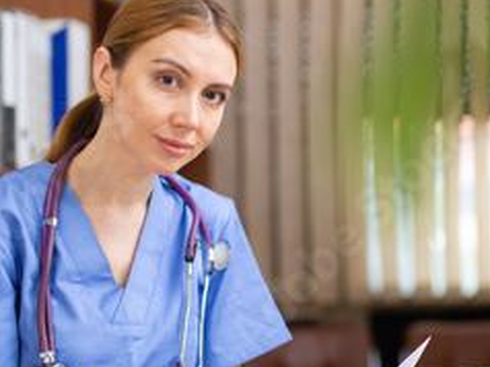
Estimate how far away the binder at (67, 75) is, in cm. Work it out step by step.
Opposite edges: (47, 19), (55, 131)
Physical size ≈ 26.2 cm
Size in pixels = √((55 - 47)² + (131 - 19)²) = 112 px
Focal length ≈ 990 px
Distance = focal length × physical size / size in pixels = 990 × 26.2 / 112 = 231.6 cm
